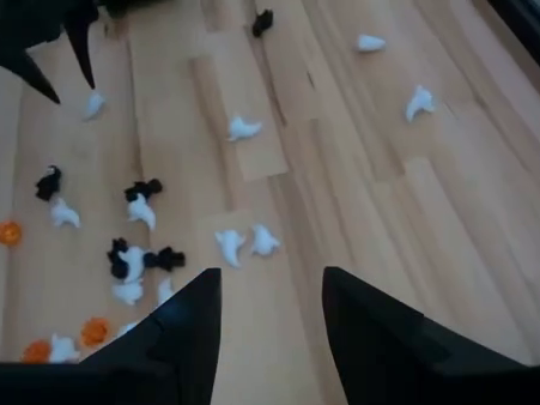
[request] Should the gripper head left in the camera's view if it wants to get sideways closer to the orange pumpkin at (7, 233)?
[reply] Yes
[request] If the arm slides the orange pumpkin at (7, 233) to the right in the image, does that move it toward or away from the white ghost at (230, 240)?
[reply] Toward
